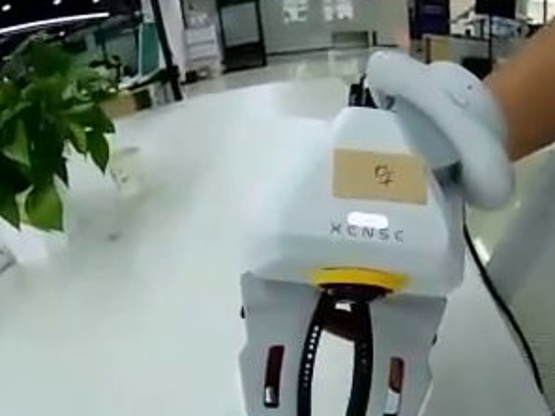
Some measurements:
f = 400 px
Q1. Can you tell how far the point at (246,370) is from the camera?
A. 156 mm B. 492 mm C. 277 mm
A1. A

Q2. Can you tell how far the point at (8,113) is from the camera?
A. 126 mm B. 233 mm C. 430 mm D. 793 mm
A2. C

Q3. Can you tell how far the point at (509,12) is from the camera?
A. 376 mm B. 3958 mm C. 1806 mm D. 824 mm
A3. B

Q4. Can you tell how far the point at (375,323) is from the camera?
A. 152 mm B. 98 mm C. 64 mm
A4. A

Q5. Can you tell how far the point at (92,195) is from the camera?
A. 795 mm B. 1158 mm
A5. A

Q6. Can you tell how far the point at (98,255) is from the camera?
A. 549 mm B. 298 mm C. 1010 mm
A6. A

